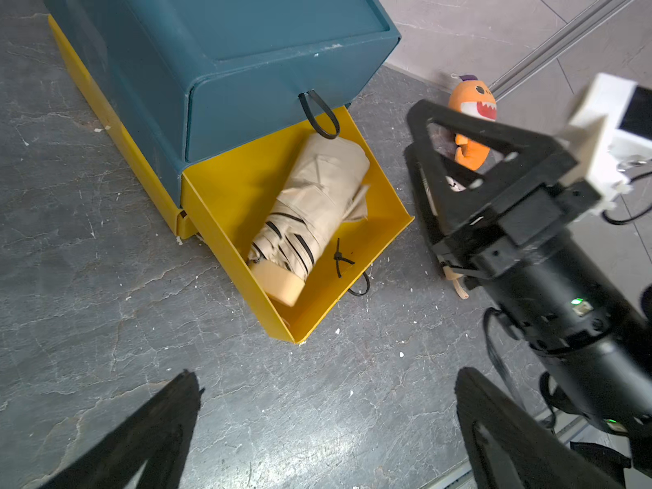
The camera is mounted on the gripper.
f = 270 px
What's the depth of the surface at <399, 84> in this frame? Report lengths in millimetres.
The surface at <399, 84> is at a depth of 608 millimetres.
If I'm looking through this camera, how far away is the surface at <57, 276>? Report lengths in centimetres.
The distance from the camera to the surface at <57, 276> is 25.2 centimetres.
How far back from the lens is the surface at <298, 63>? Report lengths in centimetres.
Measured from the camera, the surface at <298, 63> is 15.9 centimetres away.
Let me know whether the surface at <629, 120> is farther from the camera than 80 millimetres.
yes
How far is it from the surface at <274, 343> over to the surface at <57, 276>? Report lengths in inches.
The straight-line distance between the surface at <274, 343> and the surface at <57, 276> is 8.4 inches.
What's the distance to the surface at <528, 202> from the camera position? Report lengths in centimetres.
Measured from the camera, the surface at <528, 202> is 14.0 centimetres away.
